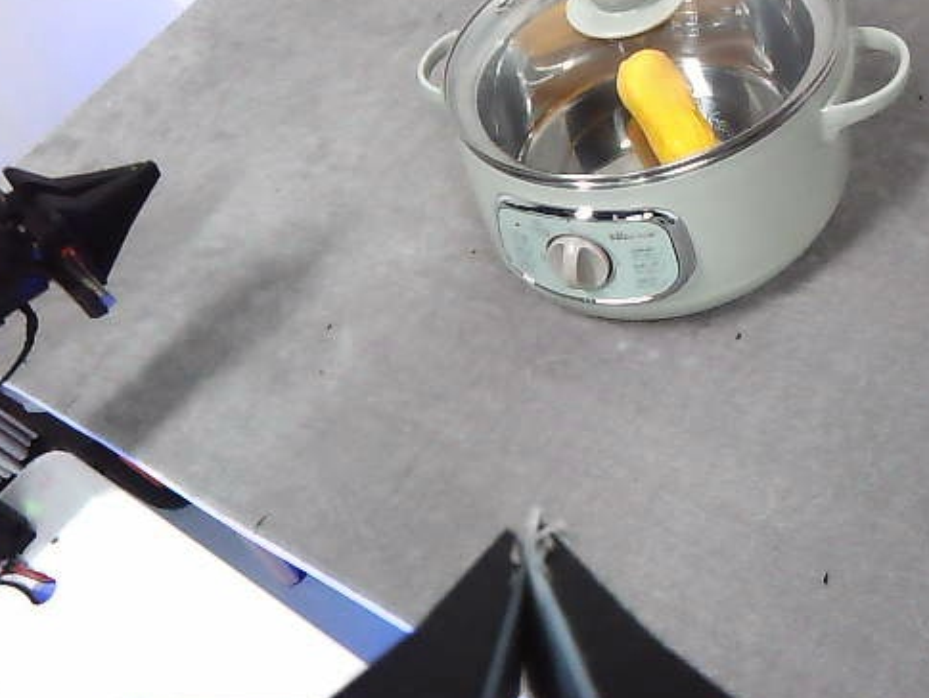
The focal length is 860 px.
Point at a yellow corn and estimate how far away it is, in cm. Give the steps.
Location: (669, 102)
Endpoints: (634, 122), (689, 91)
Span in pixels = √((689 - 634)² + (122 - 91)²) = 63 px
Actual span ≈ 4.0 cm
Depth = focal length · actual span / span in pixels = 860 · 4.0 / 63 = 54.6 cm
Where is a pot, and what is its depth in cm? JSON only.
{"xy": [646, 213], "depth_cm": 46.0}
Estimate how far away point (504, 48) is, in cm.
57.0
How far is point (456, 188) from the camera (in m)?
0.682
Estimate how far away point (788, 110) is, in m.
0.453
